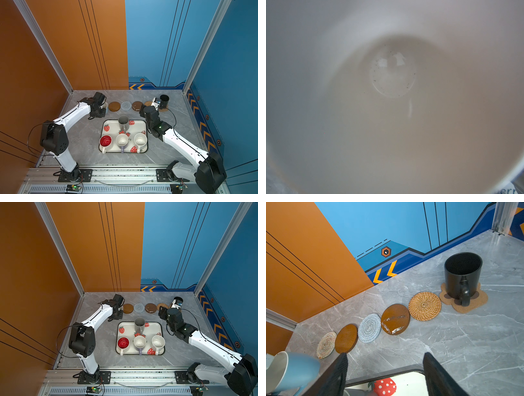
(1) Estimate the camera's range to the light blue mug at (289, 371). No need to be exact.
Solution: Close to 25 centimeters.
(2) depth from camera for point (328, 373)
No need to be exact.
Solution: It's 7 centimeters away.
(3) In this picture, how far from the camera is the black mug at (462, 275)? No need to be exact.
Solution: I'd estimate 27 centimeters.
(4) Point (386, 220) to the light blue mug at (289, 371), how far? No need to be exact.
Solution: Somewhere around 51 centimeters.
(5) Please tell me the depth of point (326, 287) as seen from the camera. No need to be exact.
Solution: Close to 54 centimeters.
